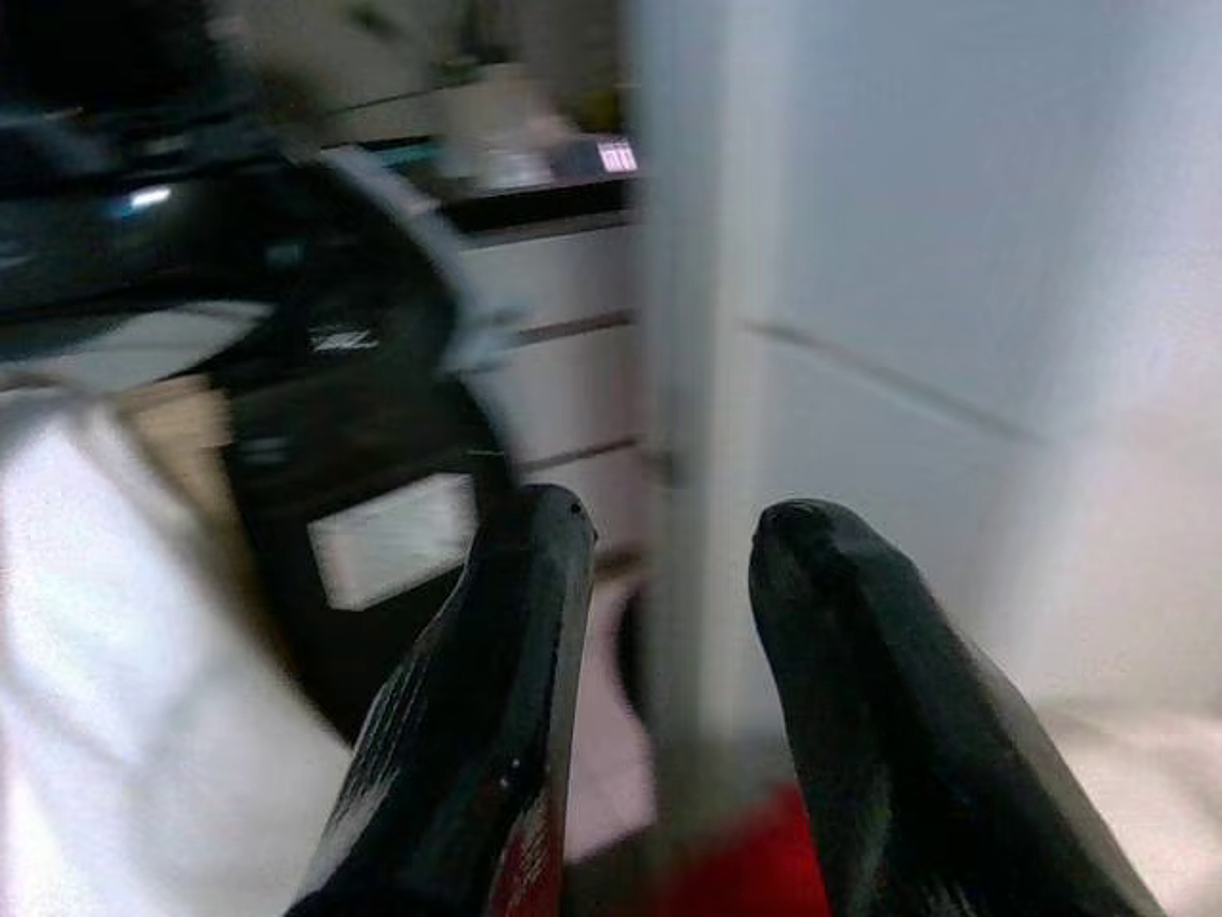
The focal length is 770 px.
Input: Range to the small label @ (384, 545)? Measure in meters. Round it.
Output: 0.37
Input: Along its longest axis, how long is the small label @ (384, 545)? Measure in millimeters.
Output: 78
